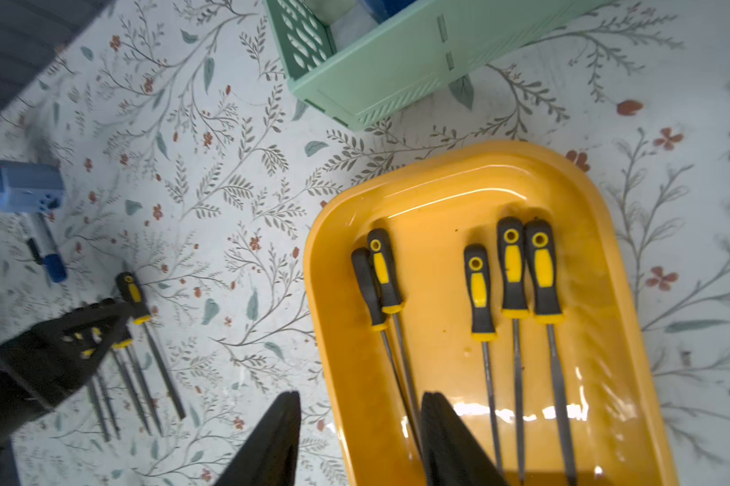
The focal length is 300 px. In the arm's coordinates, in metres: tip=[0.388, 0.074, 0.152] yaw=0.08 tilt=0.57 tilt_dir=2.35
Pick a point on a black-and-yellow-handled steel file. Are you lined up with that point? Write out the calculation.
Black-and-yellow-handled steel file: at (510, 227)
Spot straight below the gripper: (435, 302)
Gap right in the image: about 0.048 m
Gap up in the image: about 0.053 m
Image right, in the arm's axes = (cos(yaw), sin(yaw)) = (cos(0.08), sin(0.08)) = (0.997, 0.080)
Image up, in the arm's axes = (-sin(yaw), cos(yaw)) = (-0.080, 0.997)
Move = gap right * image right + gap up * image up = 0.048 * (0.997, 0.080) + 0.053 * (-0.080, 0.997) = (0.044, 0.057) m
Target = tip + move = (0.388, 0.074) + (0.044, 0.057) = (0.432, 0.131) m
Distance to move = sqrt(0.044^2 + 0.057^2) = 0.072 m
Lined up (within 0.02 m)? 0.072 >= 0.02, so no
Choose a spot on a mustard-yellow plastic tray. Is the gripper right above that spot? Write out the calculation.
Mustard-yellow plastic tray: at (439, 203)
Spot straight below the gripper: (435, 302)
Gap right in the image: about 0.002 m
Gap up in the image: about 0.070 m
Image right, in the arm's axes = (cos(yaw), sin(yaw)) = (cos(0.08), sin(0.08)) = (0.997, 0.080)
Image up, in the arm's axes = (-sin(yaw), cos(yaw)) = (-0.080, 0.997)
Move = gap right * image right + gap up * image up = 0.002 * (0.997, 0.080) + 0.070 * (-0.080, 0.997) = (-0.004, 0.070) m
Target = tip + move = (0.388, 0.074) + (-0.004, 0.070) = (0.384, 0.144) m
Distance to move = sqrt((-0.004)^2 + 0.070^2) = 0.070 m
Lined up (within 0.02 m)? 0.070 >= 0.02, so no
